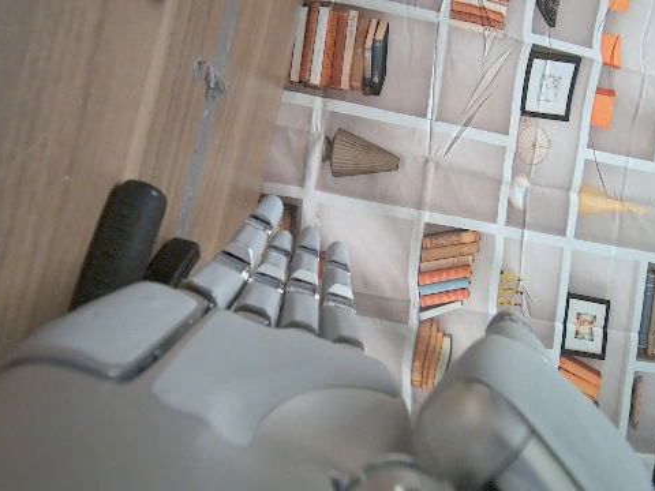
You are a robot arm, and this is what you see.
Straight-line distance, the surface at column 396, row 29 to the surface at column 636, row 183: 0.516m.
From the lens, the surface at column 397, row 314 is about 0.513m away.
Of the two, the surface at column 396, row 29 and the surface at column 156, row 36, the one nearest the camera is the surface at column 156, row 36.
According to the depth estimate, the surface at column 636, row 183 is 0.546m from the camera.
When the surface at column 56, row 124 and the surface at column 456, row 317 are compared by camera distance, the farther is the surface at column 456, row 317.
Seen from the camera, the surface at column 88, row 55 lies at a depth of 0.126m.
